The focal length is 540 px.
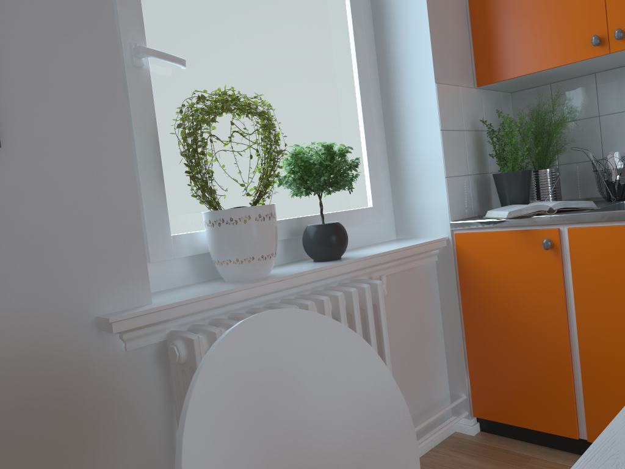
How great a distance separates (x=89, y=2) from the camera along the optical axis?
4.13ft

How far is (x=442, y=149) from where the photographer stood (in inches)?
84.3

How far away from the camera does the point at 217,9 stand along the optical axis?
173 cm

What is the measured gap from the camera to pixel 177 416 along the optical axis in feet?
4.44

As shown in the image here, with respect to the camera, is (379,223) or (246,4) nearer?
(246,4)

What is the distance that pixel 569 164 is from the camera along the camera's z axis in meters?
2.44

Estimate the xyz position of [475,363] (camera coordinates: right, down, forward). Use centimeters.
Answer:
(71, 54, 214)

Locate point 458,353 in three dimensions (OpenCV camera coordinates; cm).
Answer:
(66, 51, 220)

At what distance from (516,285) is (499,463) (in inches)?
25.1

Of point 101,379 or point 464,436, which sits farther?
point 464,436

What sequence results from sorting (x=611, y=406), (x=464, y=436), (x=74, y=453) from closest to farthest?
(x=74, y=453) → (x=611, y=406) → (x=464, y=436)

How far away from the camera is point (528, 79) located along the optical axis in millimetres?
2283

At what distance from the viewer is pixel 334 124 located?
2.08 m

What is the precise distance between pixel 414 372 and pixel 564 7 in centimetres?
150

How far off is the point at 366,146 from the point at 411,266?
0.52 m

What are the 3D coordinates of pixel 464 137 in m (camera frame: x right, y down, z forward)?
(0.70, -0.38, 2.26)

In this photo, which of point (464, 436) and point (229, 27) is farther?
point (464, 436)

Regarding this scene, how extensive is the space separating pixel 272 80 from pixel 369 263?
0.71 m

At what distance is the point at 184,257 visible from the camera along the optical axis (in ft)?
5.29

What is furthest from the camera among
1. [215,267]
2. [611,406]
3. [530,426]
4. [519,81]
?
[519,81]

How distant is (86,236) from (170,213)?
1.20 feet

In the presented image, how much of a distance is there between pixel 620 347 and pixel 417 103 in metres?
1.14

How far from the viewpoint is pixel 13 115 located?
1134mm
